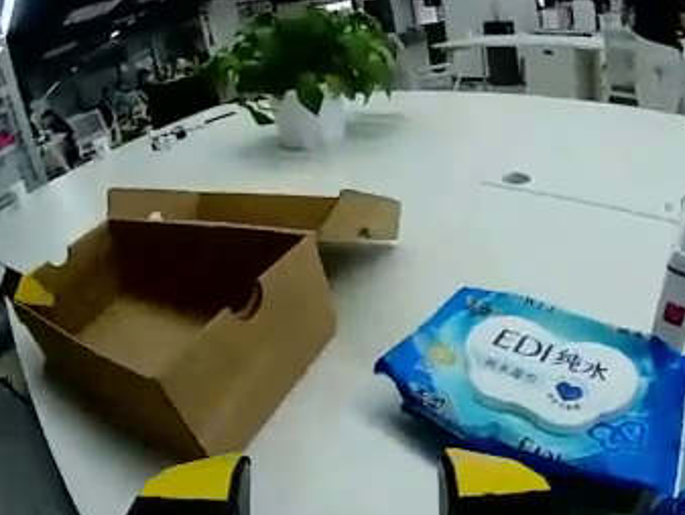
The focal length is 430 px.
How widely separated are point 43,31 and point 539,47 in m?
5.740

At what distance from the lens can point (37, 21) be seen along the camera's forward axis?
3.748 m

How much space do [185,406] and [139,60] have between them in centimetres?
621.8

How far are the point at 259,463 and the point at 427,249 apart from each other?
0.268 metres

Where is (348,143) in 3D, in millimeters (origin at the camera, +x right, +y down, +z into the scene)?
(12, -225, 825)

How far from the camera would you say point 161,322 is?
391 millimetres

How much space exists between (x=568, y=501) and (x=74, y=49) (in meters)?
6.359

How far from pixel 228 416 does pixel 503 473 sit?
0.635 ft

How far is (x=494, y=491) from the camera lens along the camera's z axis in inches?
3.13

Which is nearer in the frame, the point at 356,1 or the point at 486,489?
the point at 486,489

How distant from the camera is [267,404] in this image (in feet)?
0.891

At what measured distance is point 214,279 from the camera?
1.248 feet

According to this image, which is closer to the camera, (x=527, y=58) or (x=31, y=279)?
(x=31, y=279)

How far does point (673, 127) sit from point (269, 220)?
2.667 ft

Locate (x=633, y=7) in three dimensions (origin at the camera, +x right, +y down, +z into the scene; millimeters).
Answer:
(1717, -1500, 1781)

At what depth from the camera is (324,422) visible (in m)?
0.265

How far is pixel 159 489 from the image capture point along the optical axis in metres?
0.081

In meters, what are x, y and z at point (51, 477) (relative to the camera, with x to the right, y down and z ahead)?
(-0.239, 0.178, 0.257)

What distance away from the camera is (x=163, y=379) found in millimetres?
200

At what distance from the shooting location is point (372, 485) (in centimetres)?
21.8

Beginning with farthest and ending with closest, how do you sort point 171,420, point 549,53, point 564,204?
point 549,53, point 564,204, point 171,420

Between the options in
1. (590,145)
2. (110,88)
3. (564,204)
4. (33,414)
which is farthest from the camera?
(110,88)

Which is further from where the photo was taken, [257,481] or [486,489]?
[257,481]
